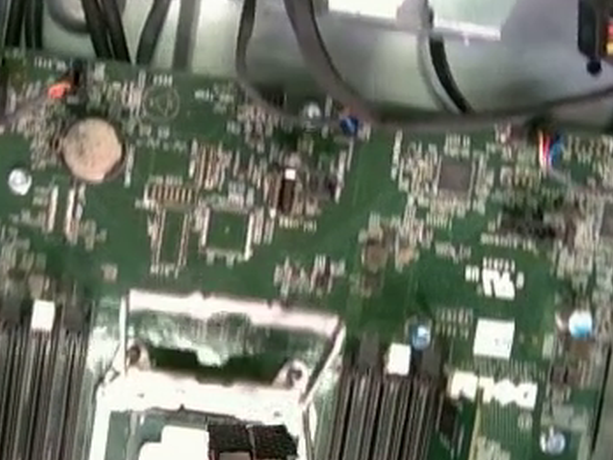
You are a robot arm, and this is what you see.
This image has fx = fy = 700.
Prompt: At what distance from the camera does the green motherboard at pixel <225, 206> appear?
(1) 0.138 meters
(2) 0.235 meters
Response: 2

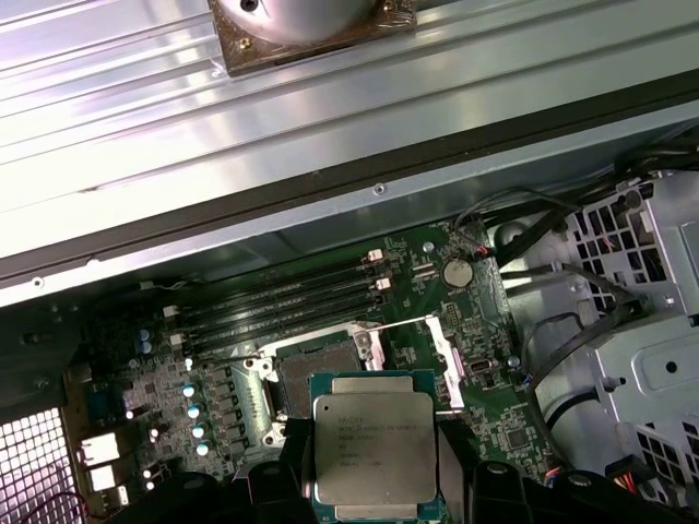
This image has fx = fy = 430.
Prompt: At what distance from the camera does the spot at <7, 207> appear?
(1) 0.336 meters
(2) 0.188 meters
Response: 1

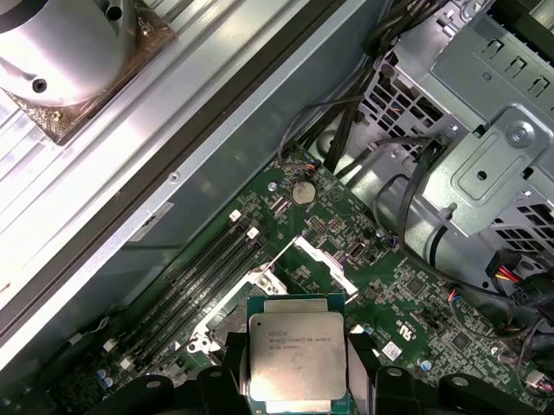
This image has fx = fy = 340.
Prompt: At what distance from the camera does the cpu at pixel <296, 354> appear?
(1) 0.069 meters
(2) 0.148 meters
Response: 2

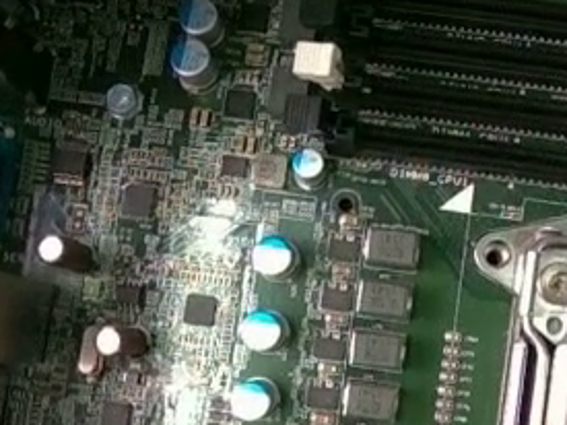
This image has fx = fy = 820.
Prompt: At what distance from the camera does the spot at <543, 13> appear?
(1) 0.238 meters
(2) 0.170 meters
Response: 2

